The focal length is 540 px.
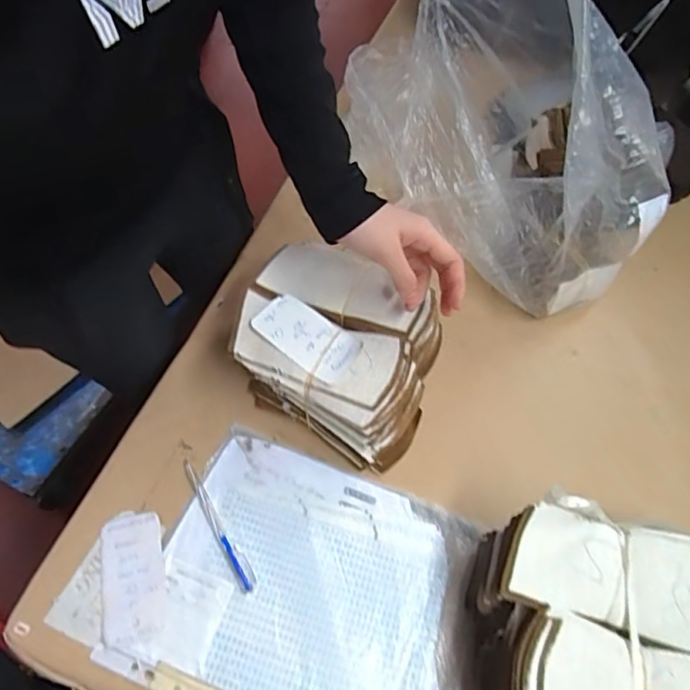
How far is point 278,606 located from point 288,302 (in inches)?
10.44

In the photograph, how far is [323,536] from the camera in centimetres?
49.4

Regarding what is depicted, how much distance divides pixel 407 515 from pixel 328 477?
82mm

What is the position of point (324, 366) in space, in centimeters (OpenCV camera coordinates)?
(-1.8, 1.9, 48.2)

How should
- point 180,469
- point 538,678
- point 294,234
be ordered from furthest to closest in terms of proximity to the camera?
1. point 294,234
2. point 180,469
3. point 538,678

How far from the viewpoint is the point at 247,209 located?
710 mm

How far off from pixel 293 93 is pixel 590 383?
0.42m

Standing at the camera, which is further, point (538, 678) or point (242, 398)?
point (242, 398)

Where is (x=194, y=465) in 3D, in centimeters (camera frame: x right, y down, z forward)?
(-14.5, 11.6, 52.2)

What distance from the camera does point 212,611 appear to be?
17.88 inches

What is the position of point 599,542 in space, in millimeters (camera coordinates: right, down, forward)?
(190, 148, 407)

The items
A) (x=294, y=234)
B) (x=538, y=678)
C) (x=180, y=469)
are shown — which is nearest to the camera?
(x=538, y=678)

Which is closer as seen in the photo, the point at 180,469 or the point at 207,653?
the point at 207,653

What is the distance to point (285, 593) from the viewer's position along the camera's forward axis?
46.6 centimetres

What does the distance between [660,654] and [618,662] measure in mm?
29

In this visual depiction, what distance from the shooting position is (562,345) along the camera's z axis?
60.9 centimetres

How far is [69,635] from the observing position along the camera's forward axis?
0.44 meters

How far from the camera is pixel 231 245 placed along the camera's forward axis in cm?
72.7

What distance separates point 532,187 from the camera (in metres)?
0.59

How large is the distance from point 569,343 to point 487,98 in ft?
0.98

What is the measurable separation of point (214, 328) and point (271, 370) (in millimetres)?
154

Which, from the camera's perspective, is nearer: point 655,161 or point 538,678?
point 538,678

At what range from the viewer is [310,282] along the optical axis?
533mm
